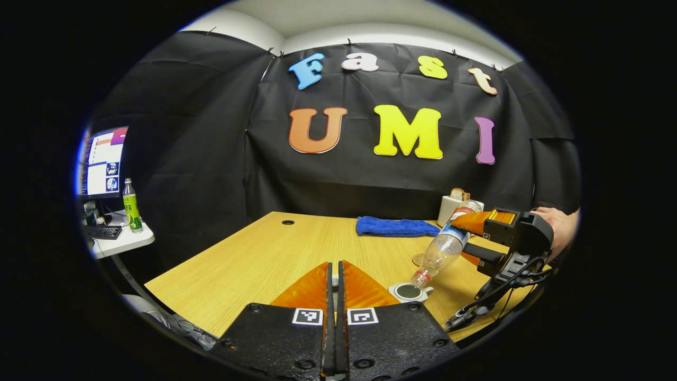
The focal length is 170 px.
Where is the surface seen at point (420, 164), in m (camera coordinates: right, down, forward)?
(0.392, -0.157, 0.705)

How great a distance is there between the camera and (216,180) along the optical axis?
26.68 inches

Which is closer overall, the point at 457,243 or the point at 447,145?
the point at 457,243

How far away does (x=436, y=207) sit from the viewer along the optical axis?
2.328ft

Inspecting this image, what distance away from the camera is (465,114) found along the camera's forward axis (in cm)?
60.1

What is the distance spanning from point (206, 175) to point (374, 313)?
2.826 ft

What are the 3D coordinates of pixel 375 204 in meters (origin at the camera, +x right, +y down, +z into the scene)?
(0.180, 0.052, 0.764)

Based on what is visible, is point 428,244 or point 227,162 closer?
point 428,244

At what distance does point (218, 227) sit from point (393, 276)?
81.6cm

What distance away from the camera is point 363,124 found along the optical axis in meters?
0.753

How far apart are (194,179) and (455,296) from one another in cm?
100.3

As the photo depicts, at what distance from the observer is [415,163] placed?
0.710m

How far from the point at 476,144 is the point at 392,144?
47.6cm

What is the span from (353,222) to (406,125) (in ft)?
1.912

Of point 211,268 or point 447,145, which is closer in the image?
point 211,268

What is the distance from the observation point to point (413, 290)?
0.199 metres

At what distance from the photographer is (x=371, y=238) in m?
0.549

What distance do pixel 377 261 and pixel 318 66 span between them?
3.874 ft

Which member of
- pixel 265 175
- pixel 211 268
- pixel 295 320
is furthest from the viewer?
pixel 265 175

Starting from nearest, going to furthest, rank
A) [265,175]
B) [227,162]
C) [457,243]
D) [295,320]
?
[295,320] < [457,243] < [227,162] < [265,175]

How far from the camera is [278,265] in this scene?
345 mm

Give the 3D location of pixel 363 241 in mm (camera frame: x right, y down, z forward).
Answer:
(90, 173, 531)

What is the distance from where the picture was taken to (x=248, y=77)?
695 mm
